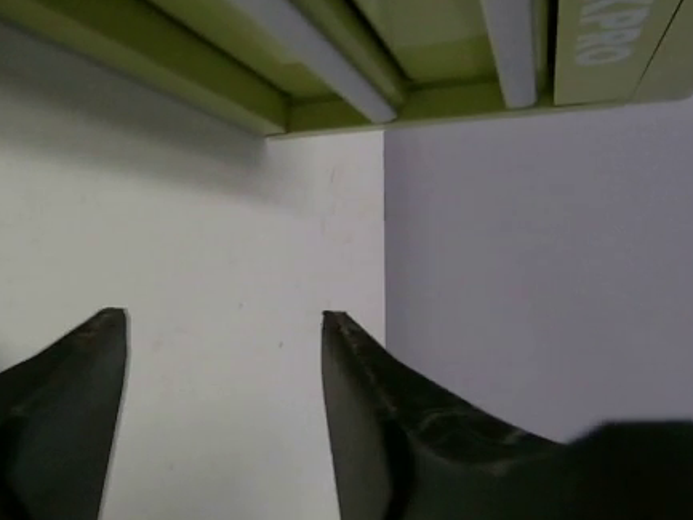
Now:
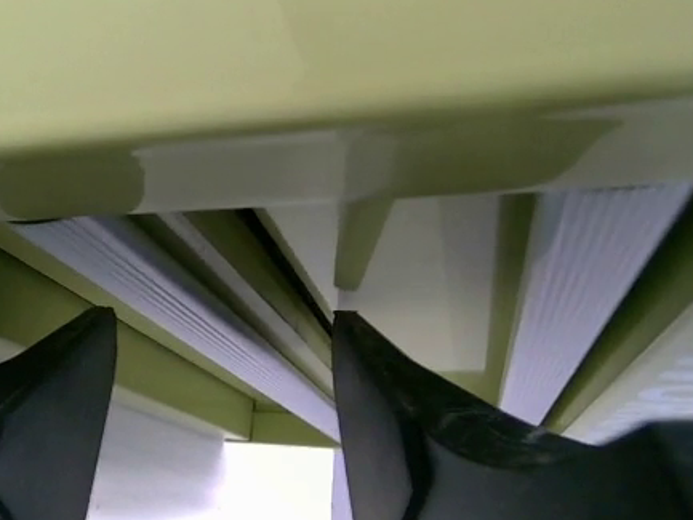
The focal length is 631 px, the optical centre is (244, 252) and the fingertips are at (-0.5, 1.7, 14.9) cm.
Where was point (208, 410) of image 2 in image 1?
[240, 96]
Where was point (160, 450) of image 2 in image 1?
[202, 140]
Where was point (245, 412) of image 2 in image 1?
[280, 106]
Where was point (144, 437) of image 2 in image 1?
[182, 125]
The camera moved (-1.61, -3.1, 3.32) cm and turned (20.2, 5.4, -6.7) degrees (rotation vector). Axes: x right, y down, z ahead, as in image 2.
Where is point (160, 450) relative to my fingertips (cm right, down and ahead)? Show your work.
Same point in image 1: (202, 140)
Lens distortion: small
Without the rotation = (202, 140) rotated by (-20.2, -5.4, 6.7) degrees = (142, 357)
Disparity in y = 357 − 450 = -93 px
Pixels from centre = 357 − 252 = 105 px
Depth = (focal length × move down − pixels from centre × move ahead) / disparity = (631 × (-3.1) − 105 × 3.32) / (-93) = (-1956.1 − 348.6) / (-93) = -2304.7 / (-93) = 24.8 cm
Right of the camera = (x − centre x) × depth / focal length = (160 − 244) × 24.8 / 631 = -3.3 cm
Down from the camera = (y − centre y) × depth / focal length = (450 − 252) × 24.8 / 631 = 7.8 cm
From the fingertips = (right, down, depth) − fingertips = (-3.3, 7.8, 24.8) − (-0.5, 1.7, 14.9) = (-2.8, 6.1, 9.9) cm
Between the fingers? no
